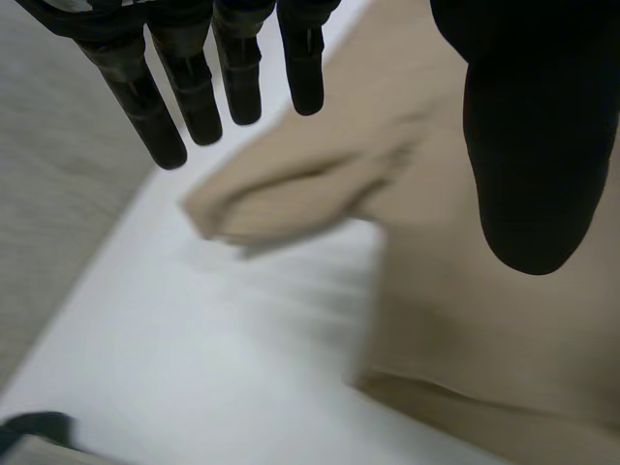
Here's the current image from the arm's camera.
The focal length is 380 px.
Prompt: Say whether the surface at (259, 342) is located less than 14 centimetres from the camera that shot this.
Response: no

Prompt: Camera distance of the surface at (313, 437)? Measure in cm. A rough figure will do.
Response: 23 centimetres

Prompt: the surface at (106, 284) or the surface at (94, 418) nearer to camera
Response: the surface at (94, 418)

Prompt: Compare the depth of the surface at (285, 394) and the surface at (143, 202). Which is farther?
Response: the surface at (143, 202)

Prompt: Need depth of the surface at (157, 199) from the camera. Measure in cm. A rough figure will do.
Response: 62 centimetres

